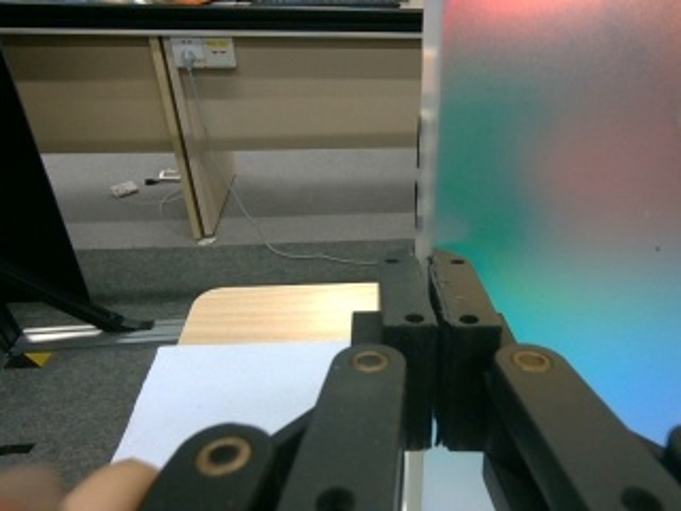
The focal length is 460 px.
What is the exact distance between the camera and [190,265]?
164.9cm

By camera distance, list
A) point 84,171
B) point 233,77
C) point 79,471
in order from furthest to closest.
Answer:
1. point 84,171
2. point 233,77
3. point 79,471

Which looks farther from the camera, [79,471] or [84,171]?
[84,171]

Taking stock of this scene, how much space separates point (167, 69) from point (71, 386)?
36.55 inches

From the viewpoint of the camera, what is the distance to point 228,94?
151.2cm

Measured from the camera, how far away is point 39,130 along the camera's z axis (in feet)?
5.012

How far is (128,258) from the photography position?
168.5 cm

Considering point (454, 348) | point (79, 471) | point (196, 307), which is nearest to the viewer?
point (454, 348)

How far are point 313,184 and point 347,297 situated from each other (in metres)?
1.815

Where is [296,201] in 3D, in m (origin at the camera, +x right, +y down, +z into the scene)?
(-0.186, -0.238, 2.054)

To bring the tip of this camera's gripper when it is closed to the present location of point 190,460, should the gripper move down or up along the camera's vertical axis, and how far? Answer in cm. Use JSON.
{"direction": "down", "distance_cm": 1.7}

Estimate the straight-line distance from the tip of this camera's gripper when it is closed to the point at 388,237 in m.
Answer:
1.695

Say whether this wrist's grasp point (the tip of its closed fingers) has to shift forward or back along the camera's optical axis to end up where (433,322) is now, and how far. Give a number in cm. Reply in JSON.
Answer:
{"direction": "back", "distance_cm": 3.4}

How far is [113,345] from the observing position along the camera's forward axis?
4.210ft

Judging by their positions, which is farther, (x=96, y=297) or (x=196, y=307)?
(x=96, y=297)

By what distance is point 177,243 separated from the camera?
5.779 ft

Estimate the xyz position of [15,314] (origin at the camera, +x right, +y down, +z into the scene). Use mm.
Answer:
(-890, 162, 1350)

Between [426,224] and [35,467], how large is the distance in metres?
1.172

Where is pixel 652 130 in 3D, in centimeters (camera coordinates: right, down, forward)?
(8.2, -3.3, 11.4)

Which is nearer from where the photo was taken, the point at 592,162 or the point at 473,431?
the point at 473,431

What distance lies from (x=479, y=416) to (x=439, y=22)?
8.9 centimetres

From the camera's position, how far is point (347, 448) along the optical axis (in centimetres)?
5.4

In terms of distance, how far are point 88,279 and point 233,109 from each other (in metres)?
0.732

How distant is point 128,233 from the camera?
1831 mm

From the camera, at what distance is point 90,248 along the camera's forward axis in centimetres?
173.9

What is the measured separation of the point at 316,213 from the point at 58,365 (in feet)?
3.440

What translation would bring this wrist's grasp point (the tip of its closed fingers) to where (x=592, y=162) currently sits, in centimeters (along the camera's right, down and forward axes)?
(4.9, -3.3, 0.8)
